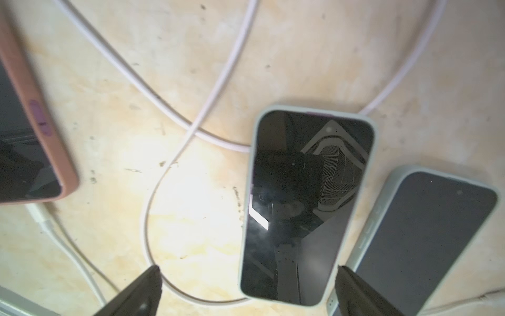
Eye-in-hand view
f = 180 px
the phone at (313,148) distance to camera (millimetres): 116
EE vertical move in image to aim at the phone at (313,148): up
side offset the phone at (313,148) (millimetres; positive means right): 36
